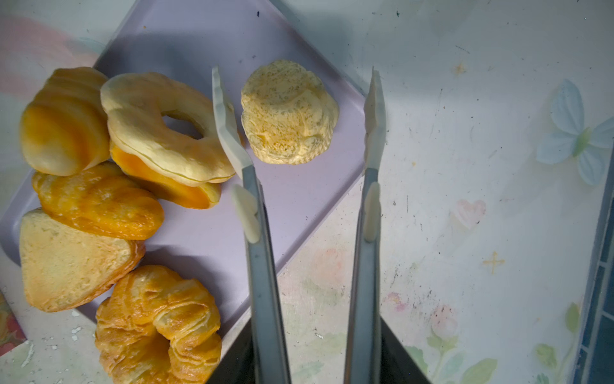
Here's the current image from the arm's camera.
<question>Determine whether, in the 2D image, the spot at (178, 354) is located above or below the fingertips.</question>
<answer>Below.</answer>
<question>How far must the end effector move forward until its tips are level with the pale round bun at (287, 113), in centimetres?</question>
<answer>About 13.2 cm.</answer>
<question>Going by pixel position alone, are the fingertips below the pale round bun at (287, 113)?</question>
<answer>Yes.</answer>
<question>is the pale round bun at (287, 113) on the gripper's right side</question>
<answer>No.</answer>
